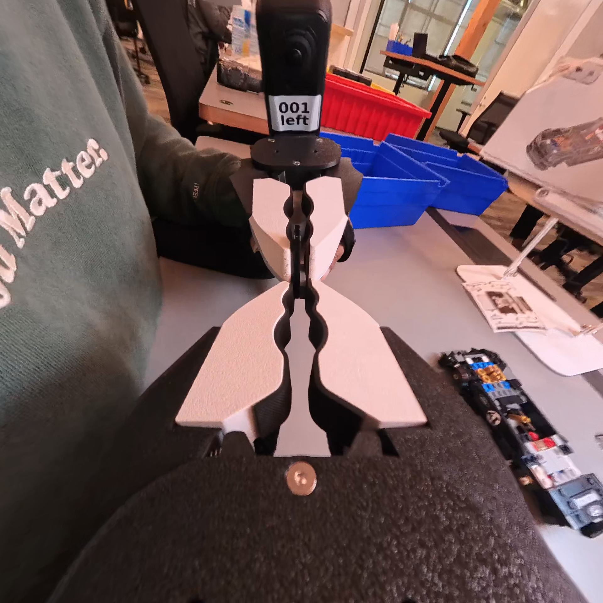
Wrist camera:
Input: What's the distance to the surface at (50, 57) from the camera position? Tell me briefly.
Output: Roughly 114 mm.
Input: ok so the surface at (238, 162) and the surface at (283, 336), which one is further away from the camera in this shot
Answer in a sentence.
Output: The surface at (238, 162) is the farther one.
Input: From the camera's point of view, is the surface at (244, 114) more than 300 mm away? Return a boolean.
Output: True
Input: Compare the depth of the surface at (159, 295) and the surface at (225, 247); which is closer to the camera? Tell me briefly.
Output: the surface at (159, 295)
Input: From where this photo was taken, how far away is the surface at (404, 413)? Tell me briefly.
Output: Somewhere near 66 mm.
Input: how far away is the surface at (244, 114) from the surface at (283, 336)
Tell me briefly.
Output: Looks like 713 mm.
